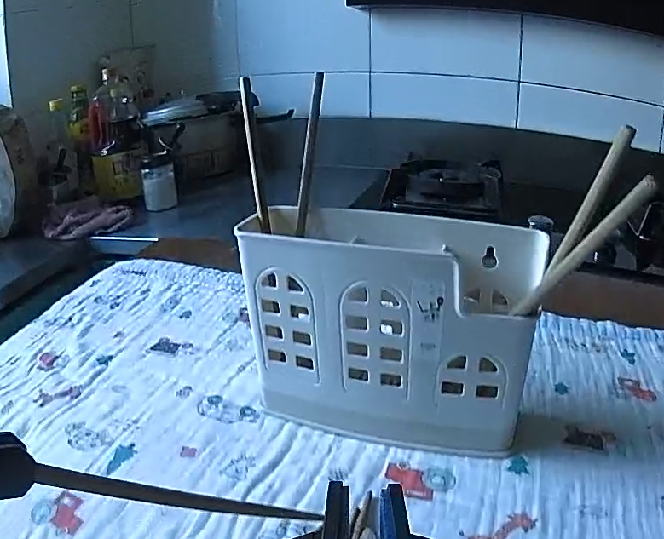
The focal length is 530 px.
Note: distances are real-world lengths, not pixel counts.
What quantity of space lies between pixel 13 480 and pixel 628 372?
0.464m

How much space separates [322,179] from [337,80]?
10.32 inches

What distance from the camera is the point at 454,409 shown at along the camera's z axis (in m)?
0.323

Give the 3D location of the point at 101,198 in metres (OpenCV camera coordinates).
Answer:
(-0.473, -0.162, 1.012)

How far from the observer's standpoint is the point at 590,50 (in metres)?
0.958

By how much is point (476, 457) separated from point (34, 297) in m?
0.753

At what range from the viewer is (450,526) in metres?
0.271

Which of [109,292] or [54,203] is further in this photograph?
[54,203]

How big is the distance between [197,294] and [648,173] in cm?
95.5

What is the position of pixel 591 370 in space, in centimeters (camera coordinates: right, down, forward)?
(23.0, 8.3, 41.8)

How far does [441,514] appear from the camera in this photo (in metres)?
0.281

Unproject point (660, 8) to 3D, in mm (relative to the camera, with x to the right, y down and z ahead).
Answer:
(637, -567, 818)

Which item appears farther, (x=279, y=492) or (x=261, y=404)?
(x=261, y=404)

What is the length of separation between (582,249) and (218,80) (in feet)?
3.963

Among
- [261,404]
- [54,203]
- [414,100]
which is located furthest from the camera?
[414,100]

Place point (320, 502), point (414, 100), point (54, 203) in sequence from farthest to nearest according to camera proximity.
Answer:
1. point (414, 100)
2. point (54, 203)
3. point (320, 502)

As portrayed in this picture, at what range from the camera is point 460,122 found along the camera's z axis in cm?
110.6

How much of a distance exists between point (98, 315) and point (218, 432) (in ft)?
0.904

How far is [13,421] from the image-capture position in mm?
376

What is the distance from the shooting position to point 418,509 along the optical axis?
0.287 meters

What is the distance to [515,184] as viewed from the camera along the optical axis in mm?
1086

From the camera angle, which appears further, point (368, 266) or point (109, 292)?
point (109, 292)

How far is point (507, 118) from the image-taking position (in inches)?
42.69
